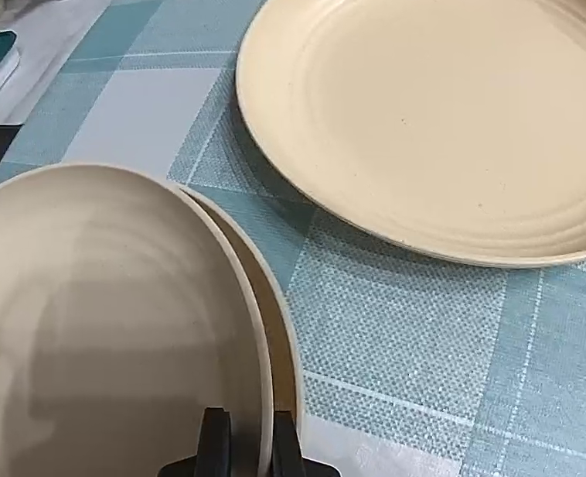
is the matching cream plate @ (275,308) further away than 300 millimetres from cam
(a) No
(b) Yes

(a)

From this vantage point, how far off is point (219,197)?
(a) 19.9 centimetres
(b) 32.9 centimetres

(a)

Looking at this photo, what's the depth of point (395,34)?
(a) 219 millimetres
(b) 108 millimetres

(a)

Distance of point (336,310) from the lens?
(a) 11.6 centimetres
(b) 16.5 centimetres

(b)

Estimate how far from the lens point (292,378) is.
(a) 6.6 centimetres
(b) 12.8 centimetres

(b)

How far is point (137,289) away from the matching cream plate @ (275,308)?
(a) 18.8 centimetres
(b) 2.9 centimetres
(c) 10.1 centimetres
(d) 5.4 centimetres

(d)

